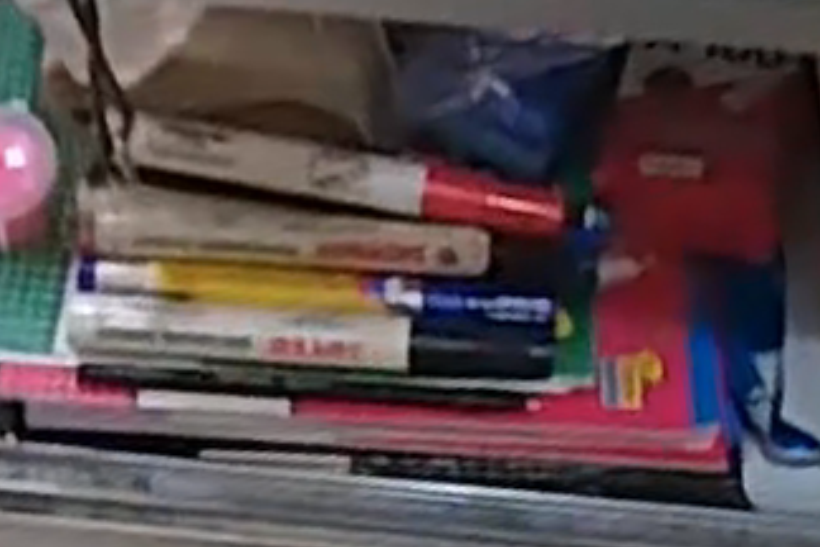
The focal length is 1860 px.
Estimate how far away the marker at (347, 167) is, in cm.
57.3
